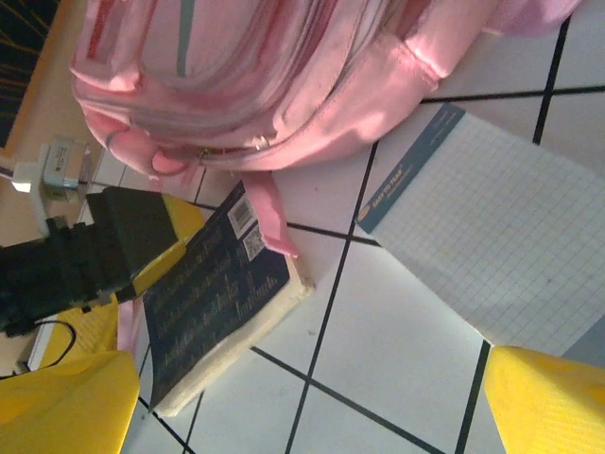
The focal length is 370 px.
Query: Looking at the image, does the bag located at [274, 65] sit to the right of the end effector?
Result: No
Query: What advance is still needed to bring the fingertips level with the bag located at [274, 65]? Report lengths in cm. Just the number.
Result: 17.4
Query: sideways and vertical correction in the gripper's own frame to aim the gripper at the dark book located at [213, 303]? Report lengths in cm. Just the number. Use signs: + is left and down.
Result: 7.7, 12.0
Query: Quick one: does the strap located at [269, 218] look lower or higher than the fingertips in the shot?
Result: Higher
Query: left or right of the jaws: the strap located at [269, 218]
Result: left
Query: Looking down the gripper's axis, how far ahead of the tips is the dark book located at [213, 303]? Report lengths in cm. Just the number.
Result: 18.3
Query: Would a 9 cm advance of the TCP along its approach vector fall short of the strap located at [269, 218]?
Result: Yes
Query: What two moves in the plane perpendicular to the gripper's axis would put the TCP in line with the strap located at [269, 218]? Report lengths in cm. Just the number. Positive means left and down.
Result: 2.7, 4.5
